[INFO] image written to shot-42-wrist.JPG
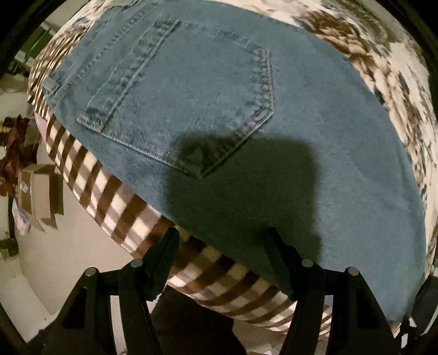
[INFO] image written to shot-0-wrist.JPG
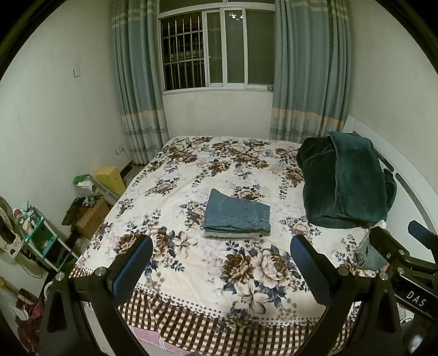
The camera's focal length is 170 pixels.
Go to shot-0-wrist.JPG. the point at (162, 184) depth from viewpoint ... 1.14 m
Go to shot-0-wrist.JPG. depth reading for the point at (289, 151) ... 1.46 m
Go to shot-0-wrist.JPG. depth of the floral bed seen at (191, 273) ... 0.65 m
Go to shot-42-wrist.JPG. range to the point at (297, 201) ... 0.11 m
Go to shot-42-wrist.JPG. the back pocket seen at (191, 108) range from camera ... 0.11 m
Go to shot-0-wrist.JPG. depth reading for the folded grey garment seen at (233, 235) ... 0.77 m
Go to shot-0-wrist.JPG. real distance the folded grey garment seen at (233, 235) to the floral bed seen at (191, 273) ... 0.27 m
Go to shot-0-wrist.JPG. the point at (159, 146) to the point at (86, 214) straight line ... 1.27 m
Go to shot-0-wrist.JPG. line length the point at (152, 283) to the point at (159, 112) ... 1.89 m
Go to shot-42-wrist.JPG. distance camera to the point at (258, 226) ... 0.12 m
